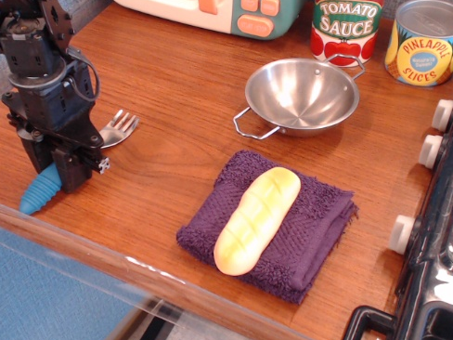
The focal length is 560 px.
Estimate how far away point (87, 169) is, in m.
0.461
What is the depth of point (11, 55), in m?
0.376
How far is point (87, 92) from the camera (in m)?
0.430
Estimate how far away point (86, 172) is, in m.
0.462
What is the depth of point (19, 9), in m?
0.343
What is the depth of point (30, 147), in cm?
44.5
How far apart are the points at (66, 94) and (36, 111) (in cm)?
2.5
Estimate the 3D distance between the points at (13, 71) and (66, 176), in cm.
9.4
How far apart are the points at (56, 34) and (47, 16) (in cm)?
1.7
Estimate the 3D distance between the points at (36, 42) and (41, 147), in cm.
11.0
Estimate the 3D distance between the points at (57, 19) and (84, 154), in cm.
10.2
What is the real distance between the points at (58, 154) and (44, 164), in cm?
4.7
